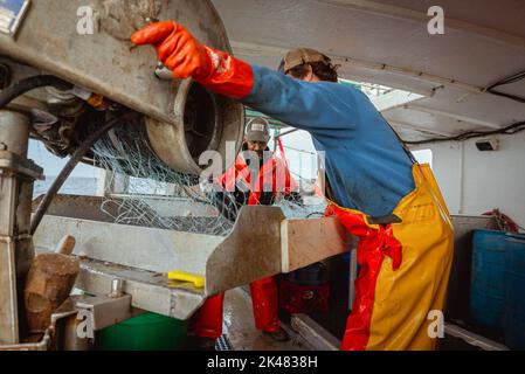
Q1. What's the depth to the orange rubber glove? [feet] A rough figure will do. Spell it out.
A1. three feet

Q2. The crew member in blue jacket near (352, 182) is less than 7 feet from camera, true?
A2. yep

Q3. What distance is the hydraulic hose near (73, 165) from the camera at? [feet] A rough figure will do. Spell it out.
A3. four feet

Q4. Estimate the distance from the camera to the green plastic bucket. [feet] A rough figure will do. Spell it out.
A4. four feet

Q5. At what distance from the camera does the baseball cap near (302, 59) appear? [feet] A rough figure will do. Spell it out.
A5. six feet

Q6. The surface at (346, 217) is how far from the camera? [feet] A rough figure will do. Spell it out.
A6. five feet

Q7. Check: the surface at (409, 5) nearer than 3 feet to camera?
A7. nope

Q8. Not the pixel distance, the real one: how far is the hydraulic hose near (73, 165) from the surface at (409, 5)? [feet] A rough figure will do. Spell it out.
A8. six feet

